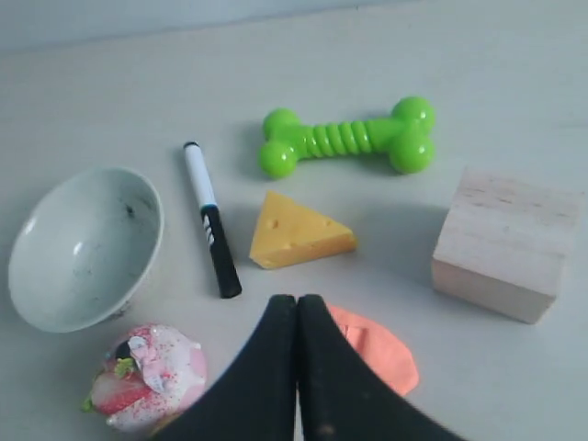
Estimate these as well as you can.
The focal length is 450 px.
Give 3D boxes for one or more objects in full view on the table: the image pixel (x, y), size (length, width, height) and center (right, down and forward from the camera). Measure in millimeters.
wooden block: [504, 245], [61, 59, 62], [120, 18, 267] mm
yellow cheese wedge: [288, 232], [65, 49, 34], [10, 14, 321] mm
green bone toy: [403, 135], [128, 54, 29], [40, -59, 346] mm

